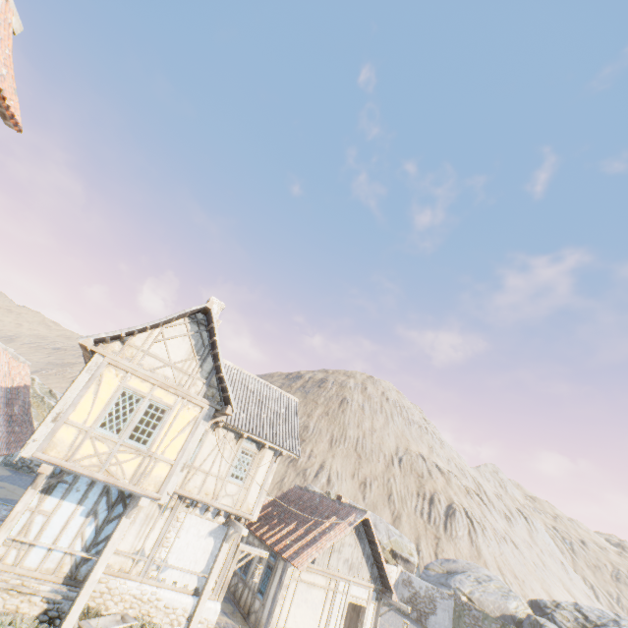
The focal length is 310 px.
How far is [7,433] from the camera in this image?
36.8 ft

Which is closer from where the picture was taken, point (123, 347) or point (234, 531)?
point (123, 347)

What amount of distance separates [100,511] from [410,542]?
38.4m

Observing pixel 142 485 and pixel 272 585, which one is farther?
pixel 272 585

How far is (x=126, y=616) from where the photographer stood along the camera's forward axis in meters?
10.7

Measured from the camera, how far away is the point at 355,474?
62.5m

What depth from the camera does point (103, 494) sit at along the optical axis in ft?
34.3

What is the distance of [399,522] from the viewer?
52545 mm

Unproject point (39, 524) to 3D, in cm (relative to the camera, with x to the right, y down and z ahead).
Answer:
(-832, 640, 954)

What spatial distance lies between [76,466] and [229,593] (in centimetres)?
1336

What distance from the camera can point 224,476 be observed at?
13.4m

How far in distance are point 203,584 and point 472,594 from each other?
27.9 meters

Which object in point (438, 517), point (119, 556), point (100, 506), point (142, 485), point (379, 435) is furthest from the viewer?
point (379, 435)

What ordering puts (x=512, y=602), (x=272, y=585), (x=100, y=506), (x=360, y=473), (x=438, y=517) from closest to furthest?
1. (x=100, y=506)
2. (x=272, y=585)
3. (x=512, y=602)
4. (x=438, y=517)
5. (x=360, y=473)

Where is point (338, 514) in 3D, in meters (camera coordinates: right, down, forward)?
(1.30, 10.69, 16.69)

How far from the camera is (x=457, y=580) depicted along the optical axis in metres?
29.9

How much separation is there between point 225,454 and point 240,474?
43.3 inches

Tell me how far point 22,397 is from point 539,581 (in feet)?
249

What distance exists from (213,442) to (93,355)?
20.3 ft

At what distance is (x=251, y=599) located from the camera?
1497cm

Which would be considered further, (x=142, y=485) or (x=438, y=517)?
(x=438, y=517)

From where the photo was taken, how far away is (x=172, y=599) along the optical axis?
11.7m

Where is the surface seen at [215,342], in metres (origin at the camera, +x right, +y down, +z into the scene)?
(-3.42, 1.02, 10.95)
